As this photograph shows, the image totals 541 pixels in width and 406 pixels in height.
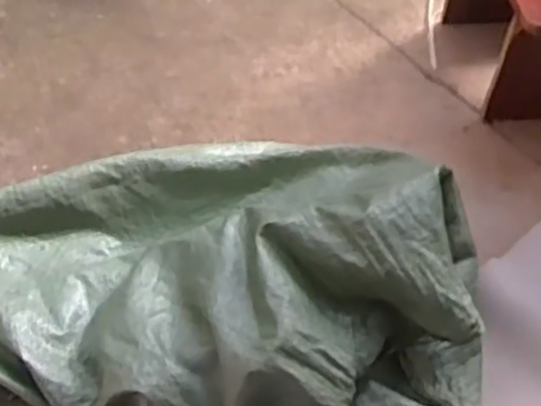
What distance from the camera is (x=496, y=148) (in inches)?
54.88

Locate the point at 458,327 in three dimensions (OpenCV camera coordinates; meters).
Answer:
(0.234, 0.156, 0.887)

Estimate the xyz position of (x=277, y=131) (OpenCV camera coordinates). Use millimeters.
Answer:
(15, -146, 1484)

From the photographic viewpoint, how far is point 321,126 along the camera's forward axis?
4.899 ft

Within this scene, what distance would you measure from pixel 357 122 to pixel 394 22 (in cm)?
36.1

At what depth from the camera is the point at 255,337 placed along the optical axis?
0.850m

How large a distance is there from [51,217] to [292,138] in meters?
0.592

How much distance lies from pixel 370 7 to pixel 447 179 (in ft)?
3.008

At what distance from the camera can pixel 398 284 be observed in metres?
0.888

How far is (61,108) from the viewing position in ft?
4.829

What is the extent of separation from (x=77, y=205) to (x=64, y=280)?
112 millimetres

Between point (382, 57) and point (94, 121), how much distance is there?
2.142ft

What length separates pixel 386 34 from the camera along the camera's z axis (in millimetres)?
1684

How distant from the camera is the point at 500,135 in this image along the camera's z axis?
1.422 meters

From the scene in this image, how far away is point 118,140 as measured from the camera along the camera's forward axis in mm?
1411

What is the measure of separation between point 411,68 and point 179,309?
901mm

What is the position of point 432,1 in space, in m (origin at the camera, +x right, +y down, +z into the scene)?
(0.398, -0.492, 1.774)

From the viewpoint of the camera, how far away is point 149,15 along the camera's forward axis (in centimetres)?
174.3
